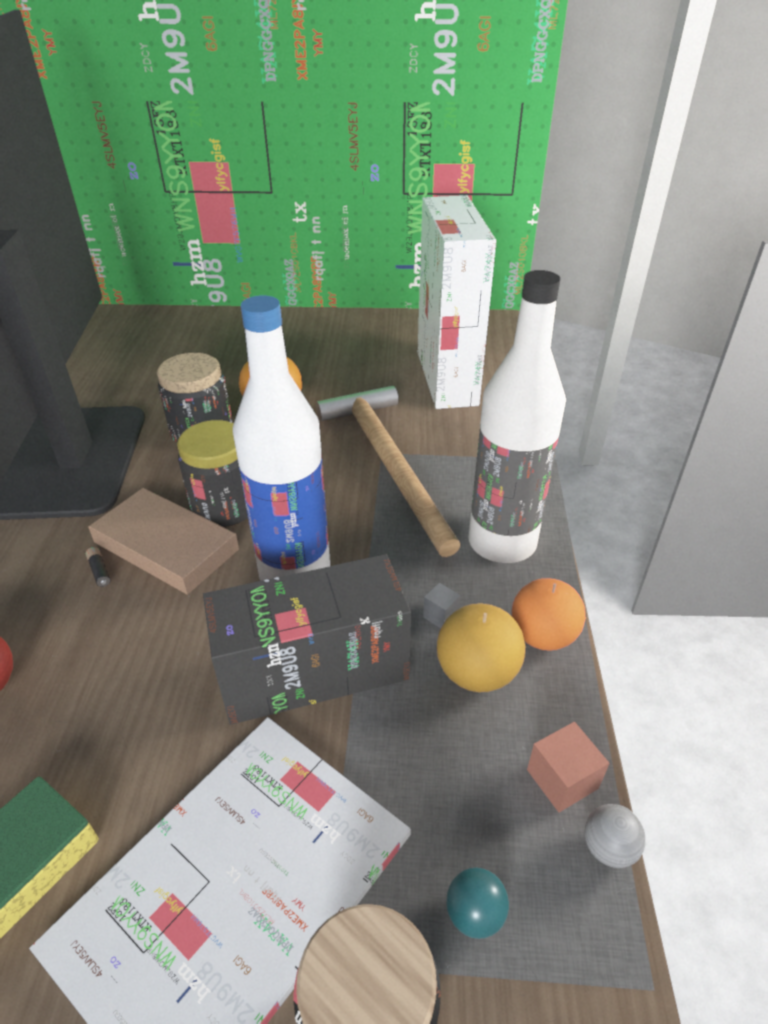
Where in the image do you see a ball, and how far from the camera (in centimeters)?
(477, 903), 46.4 centimeters

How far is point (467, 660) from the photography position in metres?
0.592

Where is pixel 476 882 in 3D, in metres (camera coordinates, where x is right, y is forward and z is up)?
(0.062, 0.473, -0.250)

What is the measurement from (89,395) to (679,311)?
7.645ft

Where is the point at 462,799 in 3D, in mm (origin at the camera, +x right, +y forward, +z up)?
(63, 560, -229)

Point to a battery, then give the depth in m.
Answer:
[98,567], 0.732 m

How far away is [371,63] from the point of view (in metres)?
0.969

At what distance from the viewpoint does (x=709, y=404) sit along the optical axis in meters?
1.326

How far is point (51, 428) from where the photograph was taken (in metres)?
0.825

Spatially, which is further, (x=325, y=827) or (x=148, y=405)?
(x=148, y=405)

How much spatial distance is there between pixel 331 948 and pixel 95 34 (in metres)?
1.124

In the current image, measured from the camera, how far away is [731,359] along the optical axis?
1261 mm

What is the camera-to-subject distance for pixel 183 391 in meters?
0.851

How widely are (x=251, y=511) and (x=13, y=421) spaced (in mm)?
304

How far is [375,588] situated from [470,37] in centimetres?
79.5

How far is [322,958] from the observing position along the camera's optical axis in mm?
372

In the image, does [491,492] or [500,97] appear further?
[500,97]

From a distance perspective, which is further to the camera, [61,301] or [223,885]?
[61,301]

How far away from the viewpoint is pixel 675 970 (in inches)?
46.11
